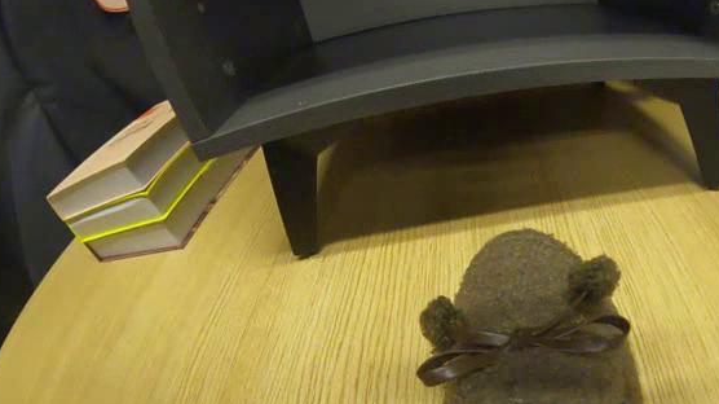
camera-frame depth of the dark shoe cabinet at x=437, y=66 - 223mm.
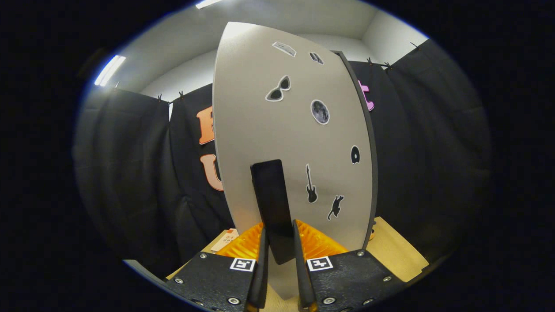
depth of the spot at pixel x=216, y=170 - 787mm.
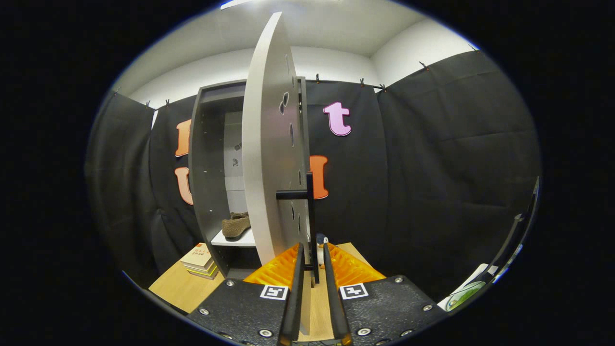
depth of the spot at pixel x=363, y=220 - 879mm.
